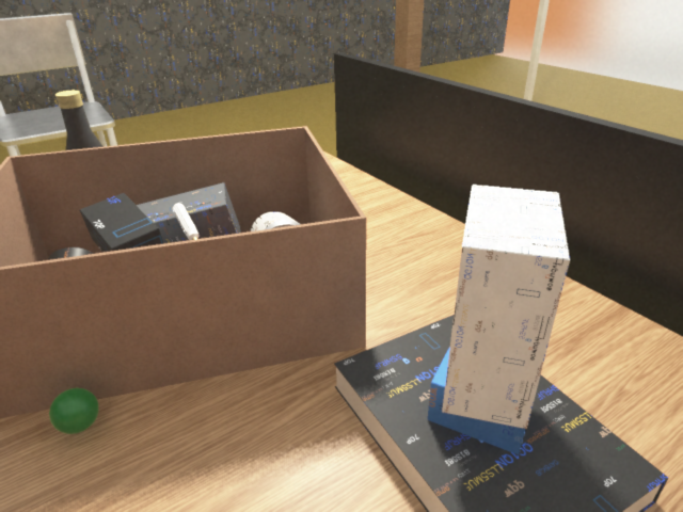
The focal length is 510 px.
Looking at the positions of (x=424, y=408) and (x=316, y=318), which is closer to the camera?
(x=424, y=408)

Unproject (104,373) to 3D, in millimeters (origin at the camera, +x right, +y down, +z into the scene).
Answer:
(-242, 120, 522)

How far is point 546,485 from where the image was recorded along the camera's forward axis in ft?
1.327

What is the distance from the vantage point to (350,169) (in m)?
1.050

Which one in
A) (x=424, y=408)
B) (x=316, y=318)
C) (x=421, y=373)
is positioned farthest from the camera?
(x=316, y=318)

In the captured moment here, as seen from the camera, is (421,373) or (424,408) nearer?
(424,408)

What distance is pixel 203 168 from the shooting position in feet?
2.430

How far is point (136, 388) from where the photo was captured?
542 millimetres

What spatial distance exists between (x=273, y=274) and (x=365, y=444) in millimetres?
185

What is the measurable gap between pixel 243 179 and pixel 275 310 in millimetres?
297

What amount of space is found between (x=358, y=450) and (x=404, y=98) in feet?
2.231

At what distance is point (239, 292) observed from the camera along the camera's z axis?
1.683 feet

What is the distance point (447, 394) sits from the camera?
1.299 ft

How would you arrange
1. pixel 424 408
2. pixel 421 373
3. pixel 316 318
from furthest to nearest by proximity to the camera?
pixel 316 318, pixel 421 373, pixel 424 408

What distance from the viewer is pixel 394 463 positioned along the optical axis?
462 millimetres

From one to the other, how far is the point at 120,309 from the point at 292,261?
0.171m

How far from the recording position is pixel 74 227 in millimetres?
737

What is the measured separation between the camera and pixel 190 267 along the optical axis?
484mm

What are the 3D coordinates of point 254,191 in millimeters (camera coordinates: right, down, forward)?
(-132, -98, 779)

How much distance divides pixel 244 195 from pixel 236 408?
0.358m

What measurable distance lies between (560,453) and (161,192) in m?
0.603

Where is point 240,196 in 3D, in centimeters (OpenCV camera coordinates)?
(-15.3, -9.0, 77.8)
